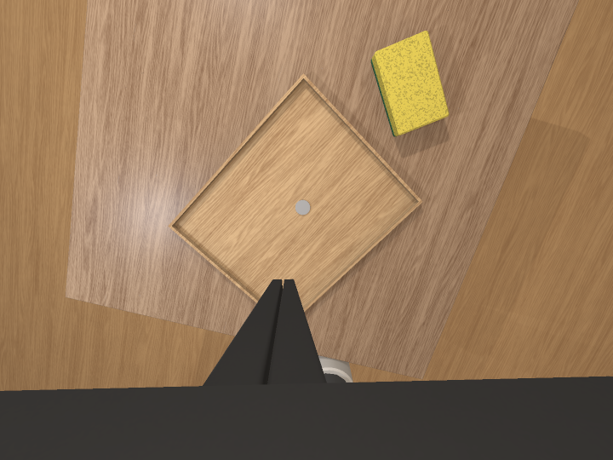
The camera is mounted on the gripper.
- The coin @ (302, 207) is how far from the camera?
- 0.414 m
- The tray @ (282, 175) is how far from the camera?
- 0.405 m
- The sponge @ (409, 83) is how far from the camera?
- 0.356 m
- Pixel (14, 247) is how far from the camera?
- 1.116 m
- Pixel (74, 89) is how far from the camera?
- 0.986 m
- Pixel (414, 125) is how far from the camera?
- 0.368 m
